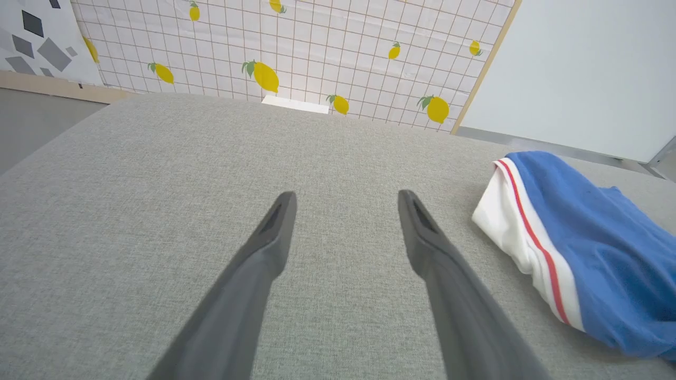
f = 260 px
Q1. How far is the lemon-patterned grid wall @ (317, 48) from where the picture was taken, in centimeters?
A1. The depth is 76.9 cm.

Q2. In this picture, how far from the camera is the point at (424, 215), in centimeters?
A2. Looks like 8.9 cm.

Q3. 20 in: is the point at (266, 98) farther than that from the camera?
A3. Yes

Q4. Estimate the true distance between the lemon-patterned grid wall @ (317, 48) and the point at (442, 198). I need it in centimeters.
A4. About 67.3 cm apart.

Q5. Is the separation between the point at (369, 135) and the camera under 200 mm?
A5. No

